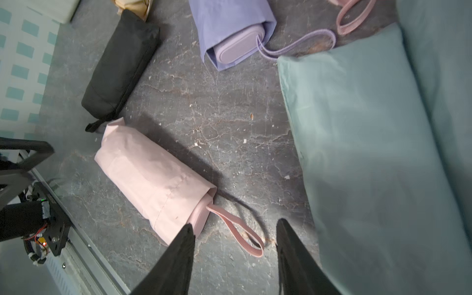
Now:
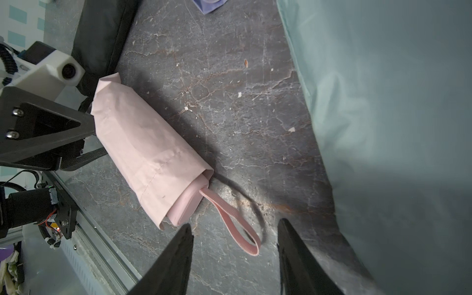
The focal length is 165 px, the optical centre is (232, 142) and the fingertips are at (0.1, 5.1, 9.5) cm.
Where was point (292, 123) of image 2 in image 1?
[287, 172]
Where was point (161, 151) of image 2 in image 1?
[170, 178]
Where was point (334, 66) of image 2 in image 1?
[320, 146]
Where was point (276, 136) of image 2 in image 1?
[274, 180]
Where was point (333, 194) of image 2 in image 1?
[318, 238]
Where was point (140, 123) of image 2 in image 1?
[149, 157]
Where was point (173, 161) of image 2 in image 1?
[181, 185]
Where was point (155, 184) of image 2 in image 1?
[168, 207]
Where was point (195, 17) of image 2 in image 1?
[210, 69]
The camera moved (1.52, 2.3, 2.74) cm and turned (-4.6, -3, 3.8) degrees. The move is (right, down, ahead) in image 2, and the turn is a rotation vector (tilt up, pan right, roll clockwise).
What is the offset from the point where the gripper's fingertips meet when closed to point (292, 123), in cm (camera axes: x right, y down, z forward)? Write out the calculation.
Match in image 1: (287, 172)
Lens distortion: small, but non-square pixels can throw off triangulation
Depth by eye ≈ 12.4 cm
Right of the camera = (x − centre x) × depth ÷ focal length = (292 − 232) × 12.4 ÷ 165 = 4.5 cm
Down from the camera = (y − centre y) × depth ÷ focal length = (123 − 142) × 12.4 ÷ 165 = -1.4 cm
From the fingertips = (right, down, depth) − fingertips = (4.5, -1.4, 12.4) − (0.1, 5.1, 9.5) = (4.4, -6.5, 2.9) cm
Would closing now pinch that exact spot? no
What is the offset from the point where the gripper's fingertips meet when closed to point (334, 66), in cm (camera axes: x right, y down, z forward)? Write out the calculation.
Match in image 1: (320, 146)
Lens distortion: small, but non-square pixels can throw off triangulation
Depth by eye ≈ 7.9 cm
Right of the camera ≈ 4.9 cm
Down from the camera ≈ -3.4 cm
From the fingertips = (right, down, depth) − fingertips = (4.9, -3.4, 7.9) − (0.1, 5.1, 9.5) = (4.8, -8.5, -1.6) cm
Would closing now pinch that exact spot? no
